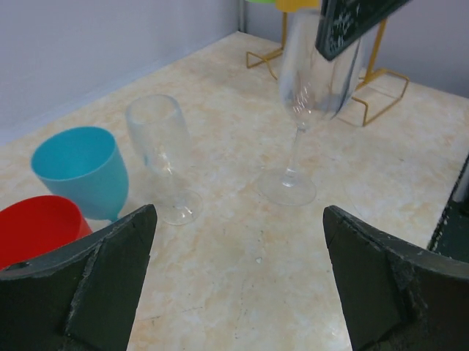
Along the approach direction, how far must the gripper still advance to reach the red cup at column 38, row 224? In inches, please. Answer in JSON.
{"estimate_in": 1.8}
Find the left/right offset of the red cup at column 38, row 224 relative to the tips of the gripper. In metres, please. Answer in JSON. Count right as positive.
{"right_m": -0.181}
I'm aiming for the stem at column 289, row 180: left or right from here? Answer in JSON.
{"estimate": "right"}
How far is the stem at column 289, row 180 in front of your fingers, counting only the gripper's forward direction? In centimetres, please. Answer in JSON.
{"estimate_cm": 21.6}
